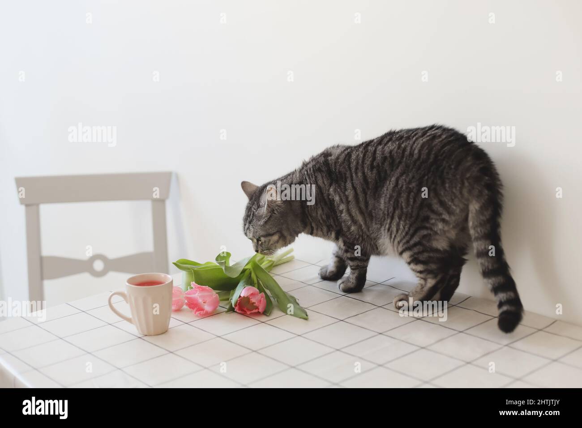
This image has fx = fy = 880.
**For my depth test, please say which of the tulip bouquet and the chair backrest is the farther object.**
The chair backrest

